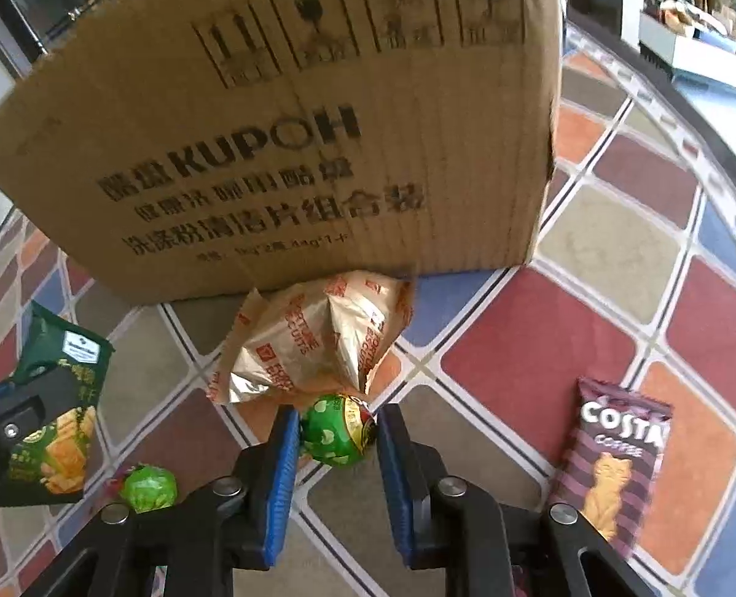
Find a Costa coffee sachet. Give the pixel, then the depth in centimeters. (x=615, y=462), 10.5 cm
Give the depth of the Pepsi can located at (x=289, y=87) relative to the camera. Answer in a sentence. I'd need a view that shows the Pepsi can, and this one doesn't.
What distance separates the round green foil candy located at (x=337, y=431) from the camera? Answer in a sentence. The depth is 10.4 cm.
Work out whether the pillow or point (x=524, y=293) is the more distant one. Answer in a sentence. I can't tell, because I don't see any pillow.
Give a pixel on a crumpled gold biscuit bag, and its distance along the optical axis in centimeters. (x=321, y=339), 12.6 cm
